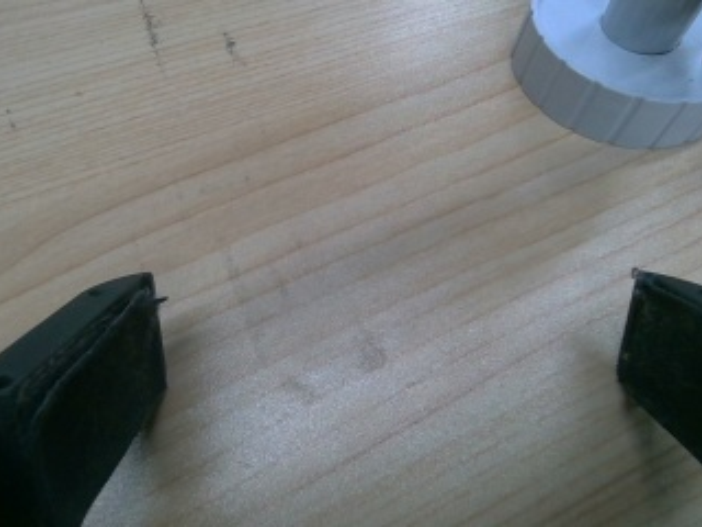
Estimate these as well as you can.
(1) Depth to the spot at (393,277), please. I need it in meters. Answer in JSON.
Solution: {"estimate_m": 0.104}
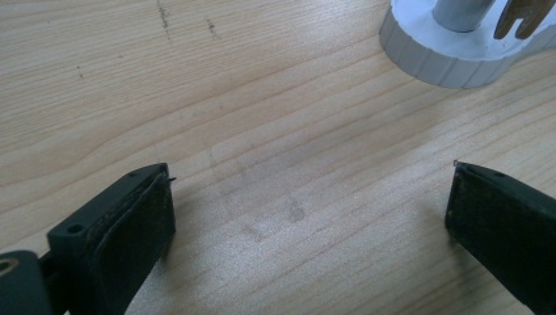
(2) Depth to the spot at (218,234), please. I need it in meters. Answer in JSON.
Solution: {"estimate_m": 0.093}
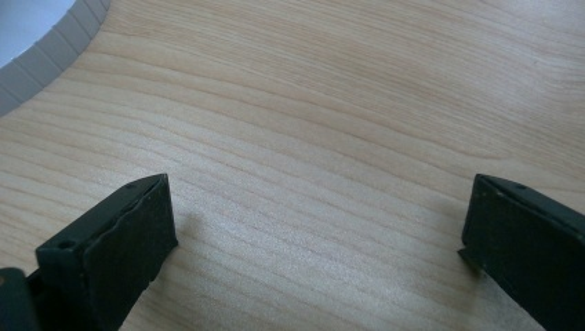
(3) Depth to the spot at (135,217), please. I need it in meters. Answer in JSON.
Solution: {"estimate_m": 0.067}
